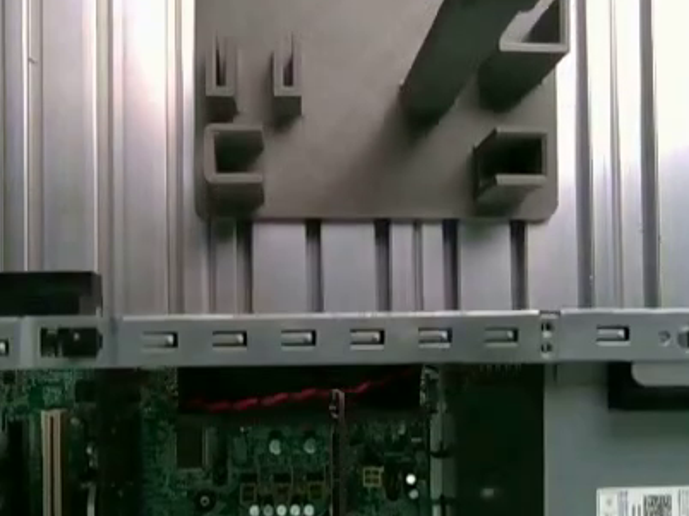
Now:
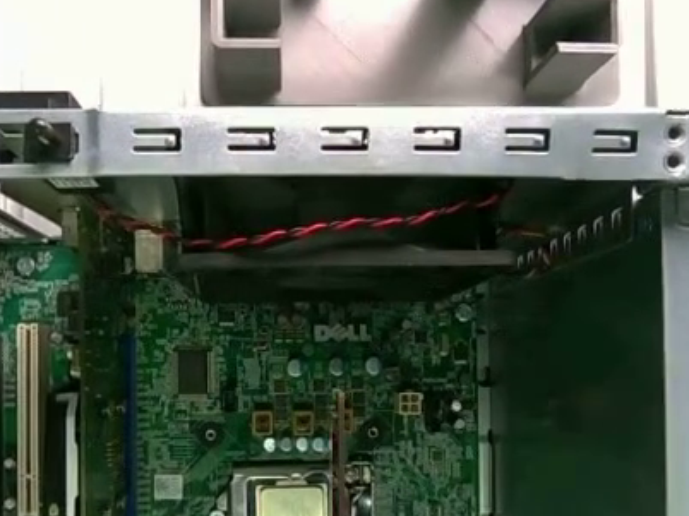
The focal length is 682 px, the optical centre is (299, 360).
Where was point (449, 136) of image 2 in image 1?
[376, 335]
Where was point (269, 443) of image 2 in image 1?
[254, 509]
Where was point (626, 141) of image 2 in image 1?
[510, 334]
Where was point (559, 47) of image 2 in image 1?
[498, 179]
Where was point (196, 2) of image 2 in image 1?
[190, 122]
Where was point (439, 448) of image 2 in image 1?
[397, 512]
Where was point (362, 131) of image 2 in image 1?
[311, 332]
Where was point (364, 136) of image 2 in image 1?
[313, 336]
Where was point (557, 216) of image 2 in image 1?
hidden
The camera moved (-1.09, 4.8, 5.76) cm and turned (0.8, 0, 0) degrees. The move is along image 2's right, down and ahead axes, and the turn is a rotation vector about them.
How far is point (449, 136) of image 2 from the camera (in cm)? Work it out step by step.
Same point in image 1: (376, 335)
Lens distortion: small
With the camera's turn undone = (376, 335) rotated by (-0.8, 0, 0) degrees = (376, 345)
Disparity in y = 345 − 136 = 209 px
Pixels from centre = 345 − 360 = -15 px
Depth = (focal length × move down − pixels from centre × move ahead) ÷ disparity = (682 × 4.8 − (-15) × 5.76) ÷ 209 = (3273.6 − (-86.4)) ÷ 209 = 3360 ÷ 209 = 16.1 cm
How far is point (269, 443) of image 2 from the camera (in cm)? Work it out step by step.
Same point in image 1: (254, 509)
Lens distortion: small
With the camera's turn undone = (254, 509) rotated by (-0.8, 0, 0) degrees = (254, 519)
Disparity in y = 519 − 443 = 76 px
Pixels from centre = 519 − 360 = 159 px
Depth = (focal length × move down − pixels from centre × move ahead) ÷ disparity = (682 × 4.8 − 159 × 5.76) ÷ 76 = (3273.6 − 915.84) ÷ 76 = 2357.76 ÷ 76 = 31.0 cm
